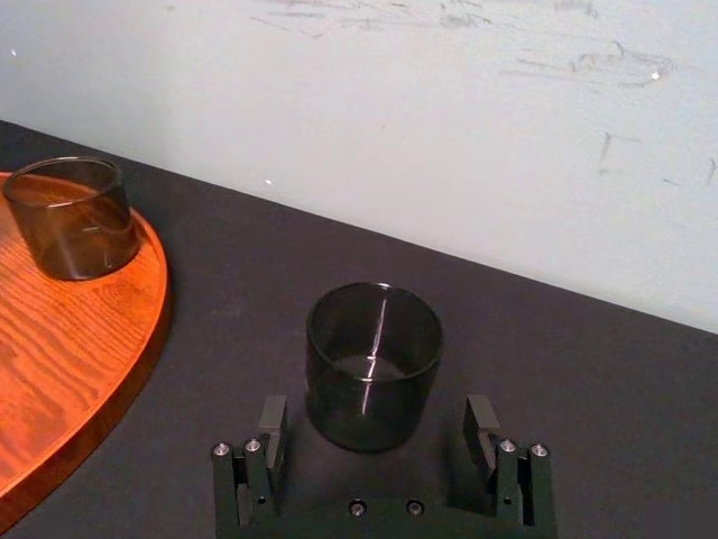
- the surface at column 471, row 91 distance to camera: 12.1 in
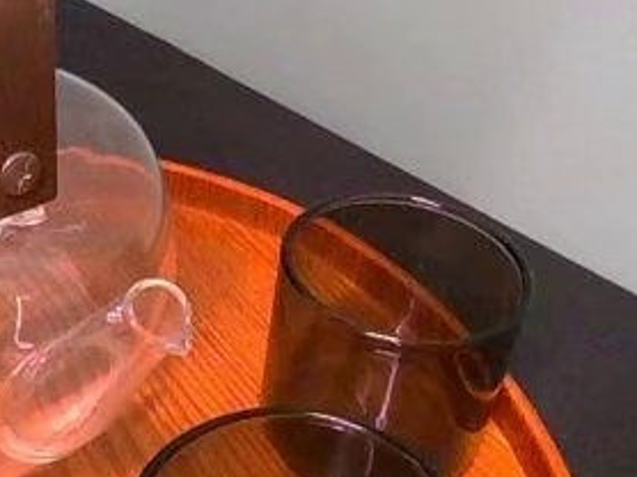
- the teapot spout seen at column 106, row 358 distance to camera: 8.1 in
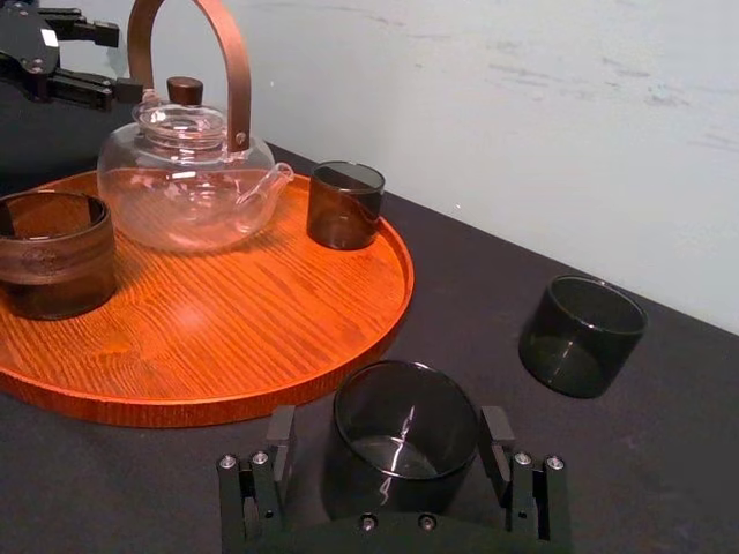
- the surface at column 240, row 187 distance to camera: 13.8 in
